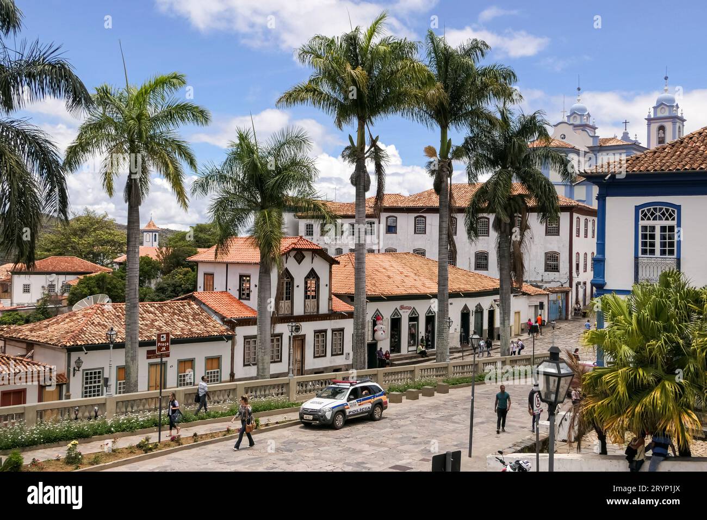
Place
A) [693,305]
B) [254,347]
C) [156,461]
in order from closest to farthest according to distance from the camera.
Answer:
1. [693,305]
2. [156,461]
3. [254,347]

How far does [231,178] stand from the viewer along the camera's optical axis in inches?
1058

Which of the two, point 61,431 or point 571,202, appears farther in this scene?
point 571,202

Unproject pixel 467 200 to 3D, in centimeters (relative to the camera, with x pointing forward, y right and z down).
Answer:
(6175, 1078, -556)

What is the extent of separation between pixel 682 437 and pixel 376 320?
27.4m

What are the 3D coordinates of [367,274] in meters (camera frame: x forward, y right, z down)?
(42.56, 0.94, 0.94)

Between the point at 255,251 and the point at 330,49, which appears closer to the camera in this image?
the point at 330,49

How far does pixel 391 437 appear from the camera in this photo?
19375 millimetres

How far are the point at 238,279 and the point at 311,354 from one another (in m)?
5.62

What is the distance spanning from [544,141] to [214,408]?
22317mm

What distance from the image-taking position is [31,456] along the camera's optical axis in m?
16.1

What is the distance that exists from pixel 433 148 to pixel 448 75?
3540 millimetres

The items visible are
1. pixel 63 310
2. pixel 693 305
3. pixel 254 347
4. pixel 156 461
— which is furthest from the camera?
pixel 63 310

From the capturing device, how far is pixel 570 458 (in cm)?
1443

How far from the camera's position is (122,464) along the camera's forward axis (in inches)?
630

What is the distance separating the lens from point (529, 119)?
1300 inches

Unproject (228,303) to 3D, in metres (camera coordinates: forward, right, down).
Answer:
(33.22, -6.33, 2.19)

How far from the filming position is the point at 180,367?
29.1m

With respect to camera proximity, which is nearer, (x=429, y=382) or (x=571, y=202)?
(x=429, y=382)

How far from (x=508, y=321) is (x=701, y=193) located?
13.4 metres

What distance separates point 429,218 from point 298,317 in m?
32.5

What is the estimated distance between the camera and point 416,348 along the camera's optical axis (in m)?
42.0

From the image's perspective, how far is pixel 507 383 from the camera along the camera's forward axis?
3081 centimetres
